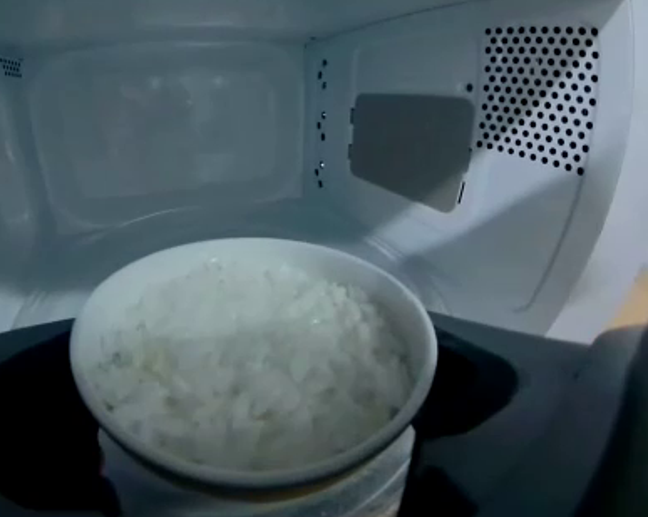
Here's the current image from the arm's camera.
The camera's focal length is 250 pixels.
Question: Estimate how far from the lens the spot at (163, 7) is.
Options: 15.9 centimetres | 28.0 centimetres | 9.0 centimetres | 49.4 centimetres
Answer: 9.0 centimetres

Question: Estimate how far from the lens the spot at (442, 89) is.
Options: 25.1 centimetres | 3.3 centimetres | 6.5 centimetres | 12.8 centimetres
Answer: 12.8 centimetres

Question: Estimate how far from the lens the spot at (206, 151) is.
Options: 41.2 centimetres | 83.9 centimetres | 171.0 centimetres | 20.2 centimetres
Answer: 20.2 centimetres

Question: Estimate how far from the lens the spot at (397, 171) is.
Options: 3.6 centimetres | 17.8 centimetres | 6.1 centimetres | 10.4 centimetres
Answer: 17.8 centimetres

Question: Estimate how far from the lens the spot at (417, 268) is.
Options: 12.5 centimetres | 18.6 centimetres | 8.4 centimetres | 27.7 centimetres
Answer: 18.6 centimetres

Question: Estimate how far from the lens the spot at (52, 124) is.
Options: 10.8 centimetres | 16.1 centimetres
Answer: 10.8 centimetres

